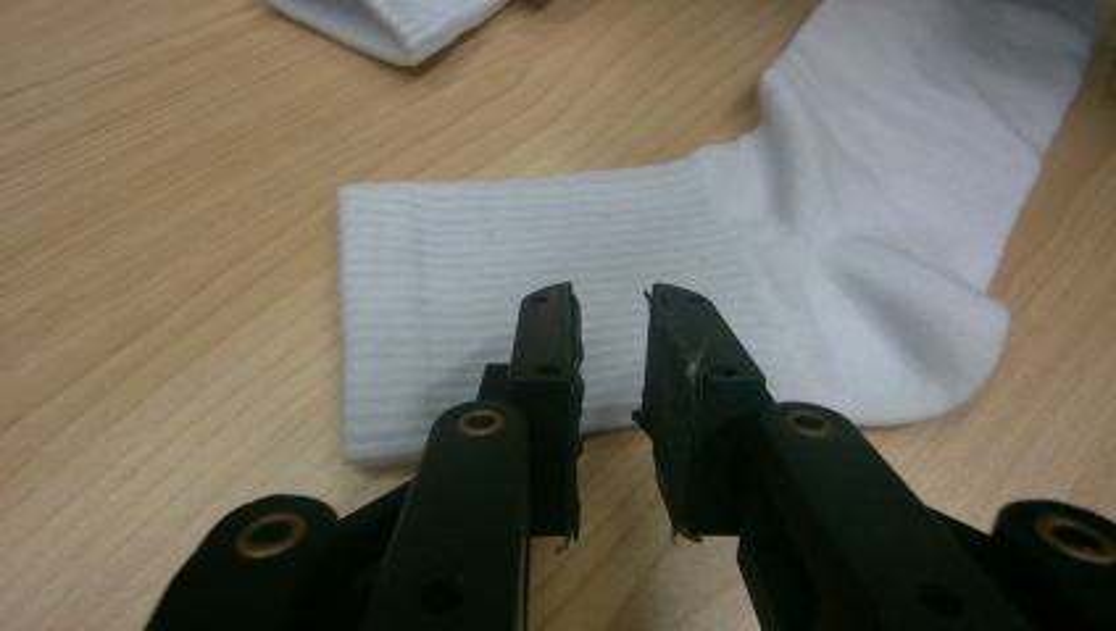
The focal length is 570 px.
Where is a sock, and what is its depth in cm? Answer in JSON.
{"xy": [830, 222], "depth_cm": 14.8}
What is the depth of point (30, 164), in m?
0.155
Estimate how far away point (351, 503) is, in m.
0.117
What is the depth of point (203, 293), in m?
0.139
